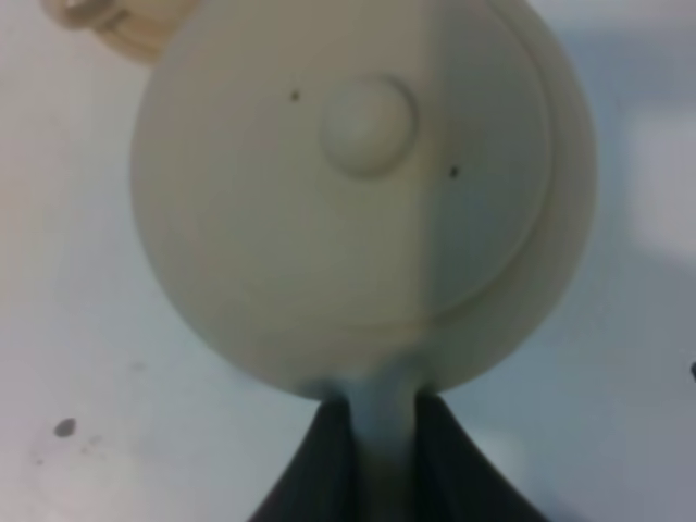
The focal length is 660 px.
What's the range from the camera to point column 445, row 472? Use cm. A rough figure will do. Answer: Depth: 9 cm.
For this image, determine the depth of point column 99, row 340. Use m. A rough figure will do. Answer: About 0.22 m from the camera.
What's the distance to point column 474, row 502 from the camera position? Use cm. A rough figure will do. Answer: That's 8 cm.
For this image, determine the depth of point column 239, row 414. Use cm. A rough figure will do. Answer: The camera is 22 cm from point column 239, row 414.
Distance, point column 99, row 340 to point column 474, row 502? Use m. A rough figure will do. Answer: About 0.17 m apart.
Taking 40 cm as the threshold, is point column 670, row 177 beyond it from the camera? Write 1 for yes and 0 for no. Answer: 0
